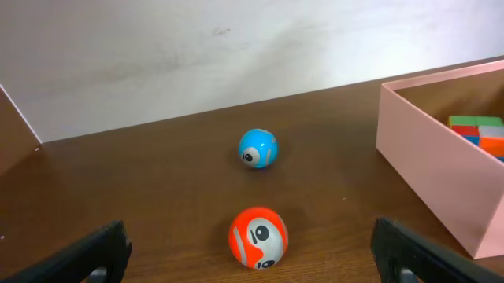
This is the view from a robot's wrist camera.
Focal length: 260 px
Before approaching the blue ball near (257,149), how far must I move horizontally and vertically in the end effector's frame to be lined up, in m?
Right: 0.007 m / down: 0.099 m.
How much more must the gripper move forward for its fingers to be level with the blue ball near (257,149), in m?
0.253 m.
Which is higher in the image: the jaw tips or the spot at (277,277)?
The jaw tips.
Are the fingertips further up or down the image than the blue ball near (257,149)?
Down.
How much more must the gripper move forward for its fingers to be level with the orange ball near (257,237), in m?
0.095 m.
